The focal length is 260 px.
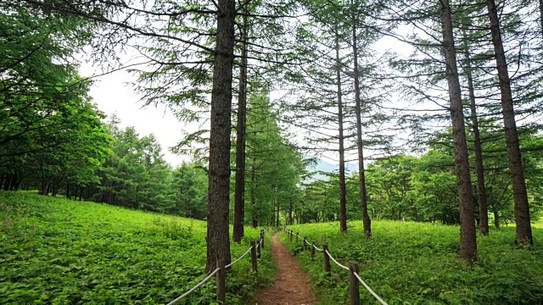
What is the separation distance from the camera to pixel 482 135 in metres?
17.3

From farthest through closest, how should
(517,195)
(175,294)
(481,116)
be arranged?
(481,116), (517,195), (175,294)

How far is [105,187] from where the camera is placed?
36625 mm

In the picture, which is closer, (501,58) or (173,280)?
(173,280)

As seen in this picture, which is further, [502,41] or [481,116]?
[481,116]

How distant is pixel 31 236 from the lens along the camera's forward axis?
8375mm

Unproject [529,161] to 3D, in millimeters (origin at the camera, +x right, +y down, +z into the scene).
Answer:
(14180, 491, 14469)

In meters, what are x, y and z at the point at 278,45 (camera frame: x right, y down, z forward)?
(0.21, -3.12, 7.64)

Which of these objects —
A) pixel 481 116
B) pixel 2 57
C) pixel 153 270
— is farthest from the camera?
pixel 481 116

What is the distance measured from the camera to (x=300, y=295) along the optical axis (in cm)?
740

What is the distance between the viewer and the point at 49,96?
924 cm

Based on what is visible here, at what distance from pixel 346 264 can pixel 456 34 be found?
10529 millimetres

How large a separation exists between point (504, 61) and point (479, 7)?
9.45 feet

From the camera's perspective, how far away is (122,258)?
290 inches

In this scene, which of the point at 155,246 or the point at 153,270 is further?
the point at 155,246

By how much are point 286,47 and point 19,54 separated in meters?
7.76

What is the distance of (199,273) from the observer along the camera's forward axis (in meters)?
6.05

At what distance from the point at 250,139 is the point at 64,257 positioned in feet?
30.7

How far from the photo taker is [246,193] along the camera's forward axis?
822 inches

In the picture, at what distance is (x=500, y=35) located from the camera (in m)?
9.45

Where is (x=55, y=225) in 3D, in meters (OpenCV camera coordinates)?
(-9.39, 3.19, 11.42)

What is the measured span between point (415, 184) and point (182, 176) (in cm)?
3912

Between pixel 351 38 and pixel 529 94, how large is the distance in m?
8.16
